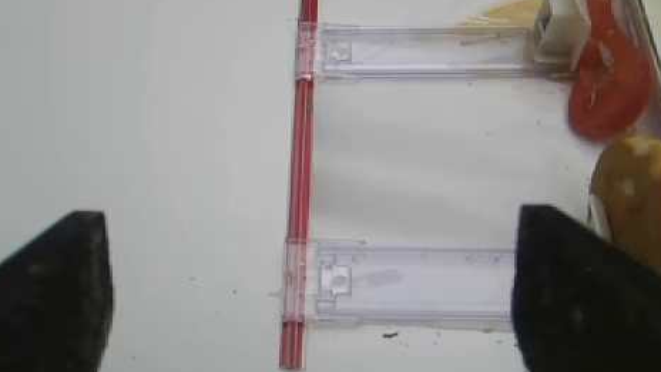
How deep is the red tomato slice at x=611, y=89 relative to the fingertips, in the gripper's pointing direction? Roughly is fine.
The red tomato slice at x=611, y=89: 22 centimetres.
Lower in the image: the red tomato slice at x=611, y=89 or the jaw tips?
In the image, the jaw tips appear lower than the red tomato slice at x=611, y=89.
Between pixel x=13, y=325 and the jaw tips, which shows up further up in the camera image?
In the camera image, the jaw tips appear further up.
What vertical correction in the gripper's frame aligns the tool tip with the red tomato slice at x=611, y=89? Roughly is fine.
Move the gripper 5 centimetres down.
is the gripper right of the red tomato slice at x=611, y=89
No.
